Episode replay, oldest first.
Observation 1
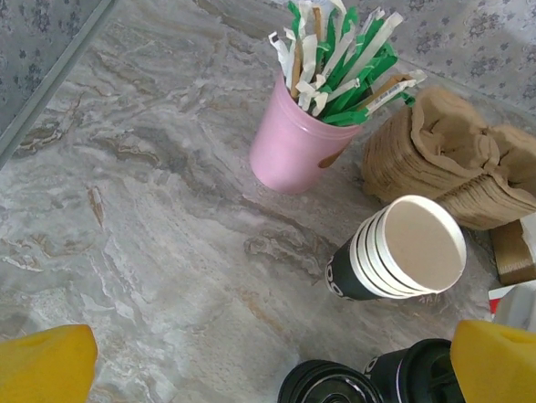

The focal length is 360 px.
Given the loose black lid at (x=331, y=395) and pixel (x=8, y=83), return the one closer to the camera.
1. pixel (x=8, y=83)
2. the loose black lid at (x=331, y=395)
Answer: 2. the loose black lid at (x=331, y=395)
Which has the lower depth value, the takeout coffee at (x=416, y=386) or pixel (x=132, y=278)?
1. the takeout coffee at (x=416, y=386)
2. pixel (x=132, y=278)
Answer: 1. the takeout coffee at (x=416, y=386)
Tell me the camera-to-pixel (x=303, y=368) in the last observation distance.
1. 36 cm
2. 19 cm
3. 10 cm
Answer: 1. 36 cm
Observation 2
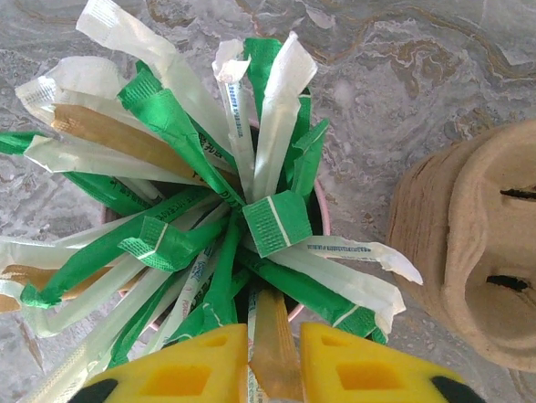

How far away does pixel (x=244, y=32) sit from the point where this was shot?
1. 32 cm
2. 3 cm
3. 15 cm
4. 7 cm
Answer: 1. 32 cm
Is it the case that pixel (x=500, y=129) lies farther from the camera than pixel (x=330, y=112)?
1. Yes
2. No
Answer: 2. No
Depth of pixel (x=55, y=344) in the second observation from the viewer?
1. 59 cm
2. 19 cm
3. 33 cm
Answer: 3. 33 cm
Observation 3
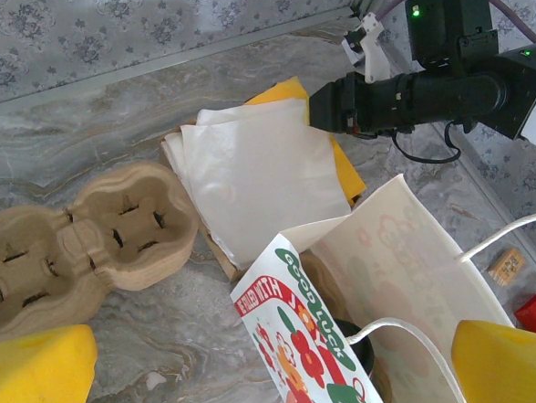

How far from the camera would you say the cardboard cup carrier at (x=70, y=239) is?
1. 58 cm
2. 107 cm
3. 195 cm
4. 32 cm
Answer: 4. 32 cm
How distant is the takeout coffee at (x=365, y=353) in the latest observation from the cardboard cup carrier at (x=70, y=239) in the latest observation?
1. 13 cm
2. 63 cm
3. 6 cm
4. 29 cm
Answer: 4. 29 cm
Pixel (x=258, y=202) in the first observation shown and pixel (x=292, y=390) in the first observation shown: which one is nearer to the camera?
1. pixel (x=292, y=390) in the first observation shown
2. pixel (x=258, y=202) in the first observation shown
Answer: 1. pixel (x=292, y=390) in the first observation shown
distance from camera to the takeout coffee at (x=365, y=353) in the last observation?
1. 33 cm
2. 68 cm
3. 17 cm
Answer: 1. 33 cm
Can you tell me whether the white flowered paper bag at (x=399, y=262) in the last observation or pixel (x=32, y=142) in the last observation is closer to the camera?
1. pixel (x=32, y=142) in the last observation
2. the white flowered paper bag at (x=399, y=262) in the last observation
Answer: 2. the white flowered paper bag at (x=399, y=262) in the last observation
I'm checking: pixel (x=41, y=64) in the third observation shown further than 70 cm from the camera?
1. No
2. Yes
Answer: 1. No
